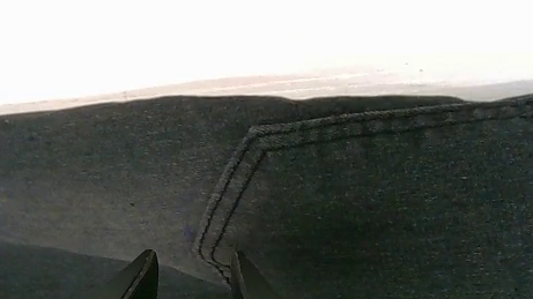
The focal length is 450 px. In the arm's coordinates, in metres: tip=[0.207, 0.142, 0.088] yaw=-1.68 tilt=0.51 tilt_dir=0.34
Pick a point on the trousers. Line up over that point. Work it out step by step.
Trousers: at (16, 179)
Where the gripper would land: (210, 226)
Error right in the picture ≈ -0.090 m
Error up in the picture ≈ 0.006 m
Picture right, in the arm's axes = (cos(yaw), sin(yaw)) = (cos(-1.68), sin(-1.68)) = (-0.109, -0.994)
Picture up, in the arm's axes = (-sin(yaw), cos(yaw)) = (0.994, -0.109)
Move = error right × picture right + error up × picture up = -0.090 × (-0.109, -0.994) + 0.006 × (0.994, -0.109) = (0.016, 0.089) m
Goal = tip + move = (0.207, 0.142) + (0.016, 0.089) = (0.223, 0.231) m
Length of the move = √(0.016² + 0.089²) = 0.090 m
Lined up already (within 0.02 m)? 0.090 ≥ 0.02, so no
